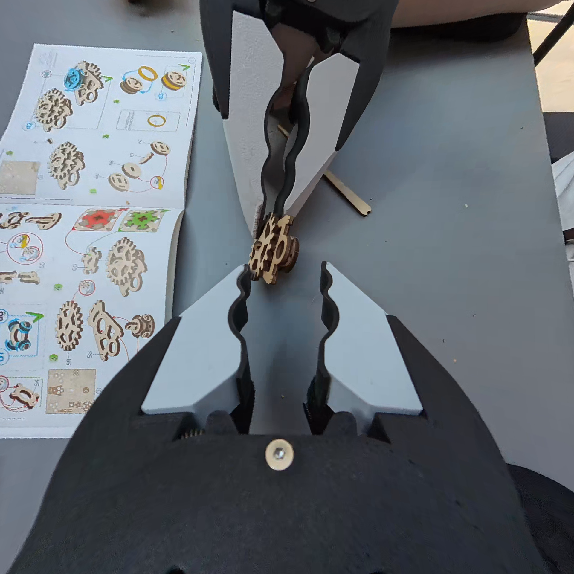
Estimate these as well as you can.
From the camera, how far is the point at (x=335, y=202) (meters)? Roughly is fine. 0.19 metres
is the point at (x=43, y=483) further away than 0.3 metres from cam
Reply YES or NO. NO
Which is nearer to the camera, would you say: the point at (x=374, y=324) or the point at (x=208, y=165)? the point at (x=374, y=324)
What distance is the point at (x=513, y=473) from the camera at (meters)? Roughly is fine. 0.14 metres
